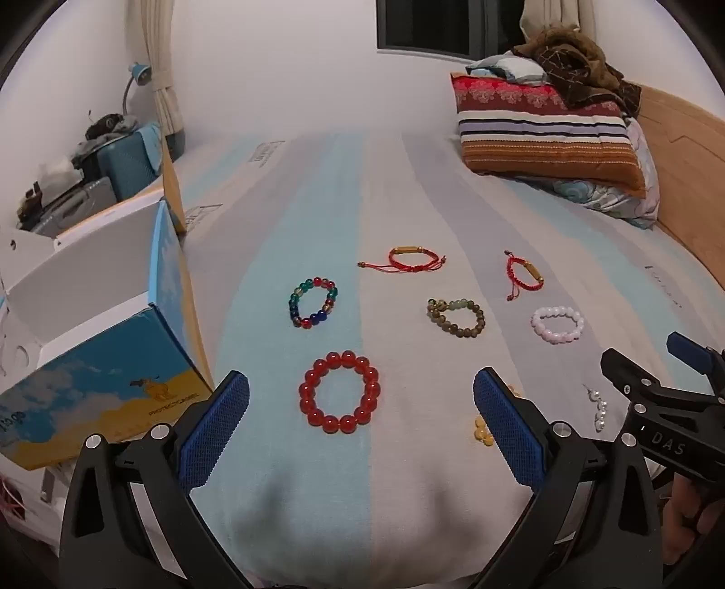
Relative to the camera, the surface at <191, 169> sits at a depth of 835 millimeters.
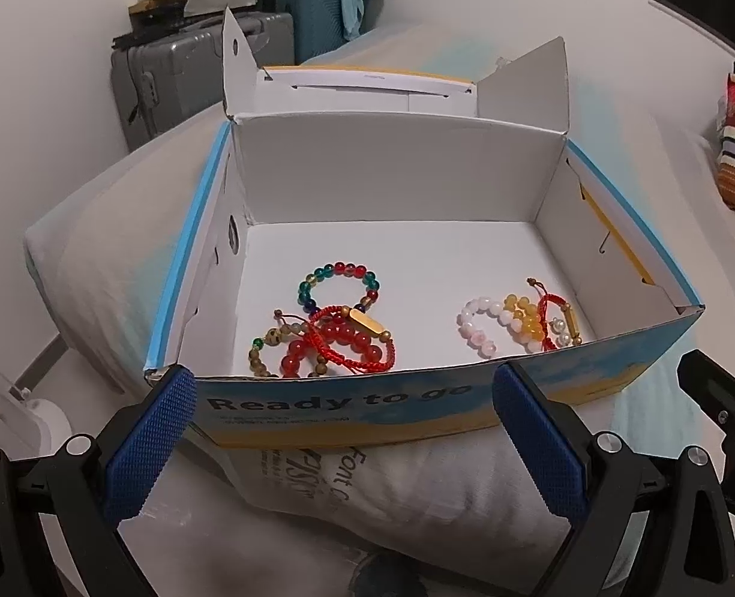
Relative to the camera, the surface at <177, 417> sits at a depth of 92 millimeters.
